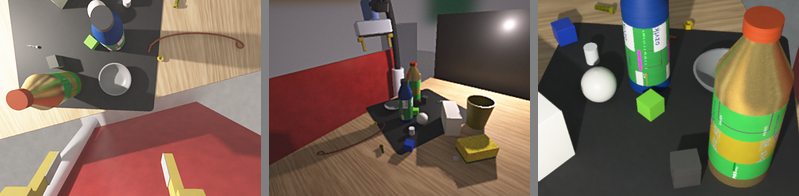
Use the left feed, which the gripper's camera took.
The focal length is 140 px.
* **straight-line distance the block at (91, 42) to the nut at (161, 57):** 17.5 cm.
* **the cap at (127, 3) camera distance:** 31.4 cm.
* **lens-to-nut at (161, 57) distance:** 35.7 cm.
